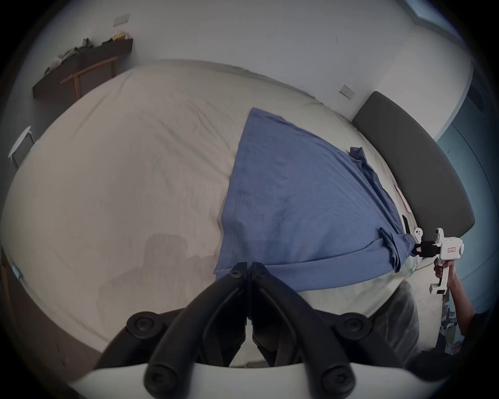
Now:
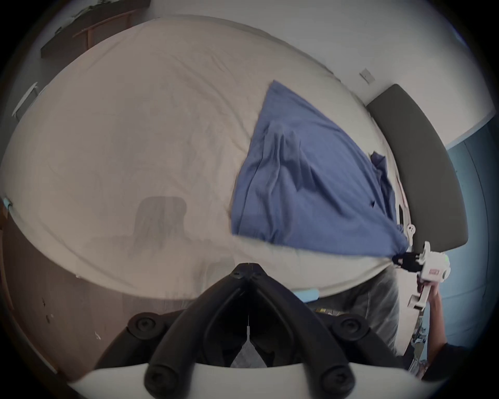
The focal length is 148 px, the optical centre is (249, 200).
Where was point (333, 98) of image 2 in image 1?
[321, 129]
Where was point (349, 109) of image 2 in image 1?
[338, 134]
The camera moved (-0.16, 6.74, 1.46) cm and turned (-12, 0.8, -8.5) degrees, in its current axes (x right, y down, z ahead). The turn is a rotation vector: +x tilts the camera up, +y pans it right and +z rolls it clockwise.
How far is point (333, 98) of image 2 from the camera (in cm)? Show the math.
Same point in image 1: (321, 129)
Lens distortion: too large to triangulate
Depth by eye ~ 45.9 cm
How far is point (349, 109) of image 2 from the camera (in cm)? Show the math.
Same point in image 1: (338, 134)
Lens distortion: too large to triangulate
Depth by eye ~ 53.6 cm
